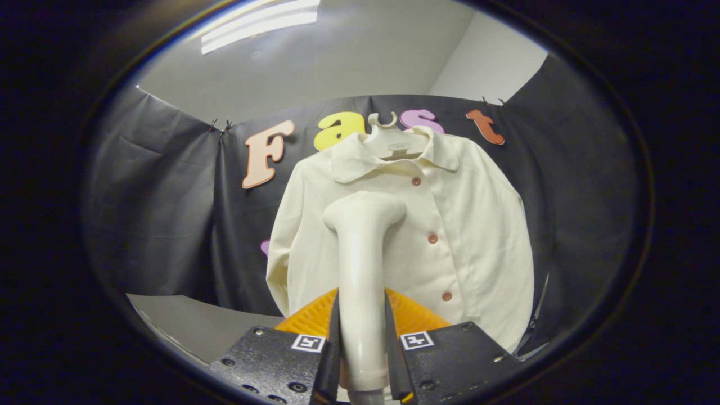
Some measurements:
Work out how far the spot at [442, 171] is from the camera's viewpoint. Approximately 28.7 centimeters.
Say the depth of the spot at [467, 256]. The depth is 23.4 centimeters.
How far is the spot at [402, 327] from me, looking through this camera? That's 8.2 centimeters.
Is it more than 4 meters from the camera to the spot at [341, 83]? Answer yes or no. No.
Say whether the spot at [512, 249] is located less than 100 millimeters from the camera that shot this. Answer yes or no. No.
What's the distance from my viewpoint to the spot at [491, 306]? Approximately 19.9 centimeters.
